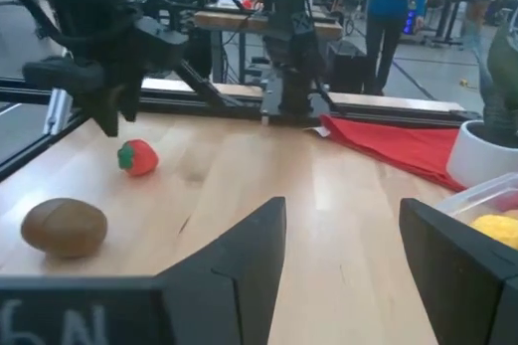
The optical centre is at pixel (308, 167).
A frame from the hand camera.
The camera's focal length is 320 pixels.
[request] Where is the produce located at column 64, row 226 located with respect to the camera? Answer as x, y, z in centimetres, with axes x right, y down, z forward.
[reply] (-21.1, 5.6, 27.7)
